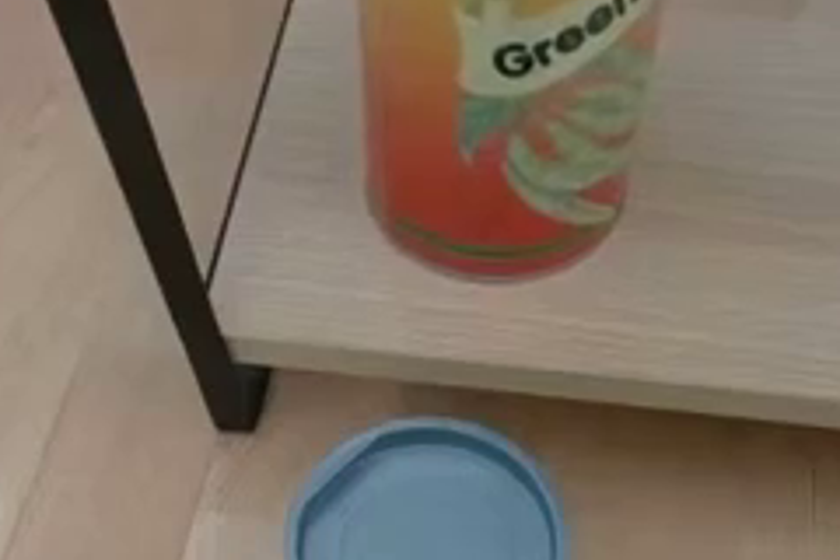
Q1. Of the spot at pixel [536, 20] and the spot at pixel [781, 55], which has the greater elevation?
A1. spot at pixel [536, 20]

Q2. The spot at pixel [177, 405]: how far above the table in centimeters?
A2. 0

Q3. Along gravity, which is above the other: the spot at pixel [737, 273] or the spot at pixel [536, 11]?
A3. spot at pixel [536, 11]

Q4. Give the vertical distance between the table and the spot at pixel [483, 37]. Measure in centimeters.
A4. 12

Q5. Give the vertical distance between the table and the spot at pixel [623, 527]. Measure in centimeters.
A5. 0

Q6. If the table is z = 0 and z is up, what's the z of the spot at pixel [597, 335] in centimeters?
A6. 4

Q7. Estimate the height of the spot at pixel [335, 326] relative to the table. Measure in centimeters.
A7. 4

